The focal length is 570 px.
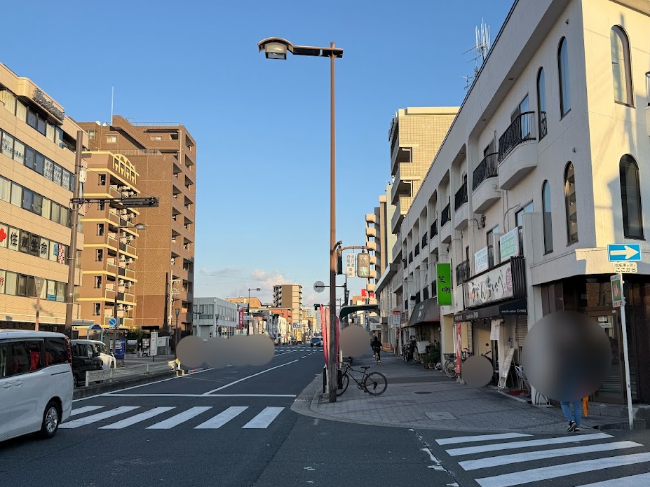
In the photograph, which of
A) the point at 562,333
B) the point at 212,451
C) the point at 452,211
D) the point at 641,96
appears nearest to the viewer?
the point at 212,451

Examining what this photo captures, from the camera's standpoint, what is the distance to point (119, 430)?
11410 mm

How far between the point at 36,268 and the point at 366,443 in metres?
42.8

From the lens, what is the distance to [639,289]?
12.5 meters

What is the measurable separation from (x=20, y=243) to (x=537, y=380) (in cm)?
4227

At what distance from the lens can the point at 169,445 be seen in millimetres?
9728

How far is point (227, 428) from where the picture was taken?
11617mm

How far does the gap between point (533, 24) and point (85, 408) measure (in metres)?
15.4

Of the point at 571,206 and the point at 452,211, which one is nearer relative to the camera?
the point at 571,206

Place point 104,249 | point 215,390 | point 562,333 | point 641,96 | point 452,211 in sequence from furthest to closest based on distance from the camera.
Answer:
point 104,249 > point 452,211 > point 215,390 > point 641,96 > point 562,333

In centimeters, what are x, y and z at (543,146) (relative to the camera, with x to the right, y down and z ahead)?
(586, -259, 1525)

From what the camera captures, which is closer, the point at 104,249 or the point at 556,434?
the point at 556,434

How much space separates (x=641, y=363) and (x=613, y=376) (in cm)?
99

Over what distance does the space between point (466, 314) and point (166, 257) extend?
211 feet

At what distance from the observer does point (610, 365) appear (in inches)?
473

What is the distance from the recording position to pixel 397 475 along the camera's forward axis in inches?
292

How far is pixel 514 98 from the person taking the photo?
18.2 meters

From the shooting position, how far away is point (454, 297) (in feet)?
86.6

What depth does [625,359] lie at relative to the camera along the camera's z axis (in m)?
10.6

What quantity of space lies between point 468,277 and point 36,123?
38746 millimetres

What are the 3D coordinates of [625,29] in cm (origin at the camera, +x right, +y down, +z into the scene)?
(707, -503, 1339)

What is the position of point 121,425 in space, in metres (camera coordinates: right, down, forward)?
(-4.23, 3.81, 12.07)
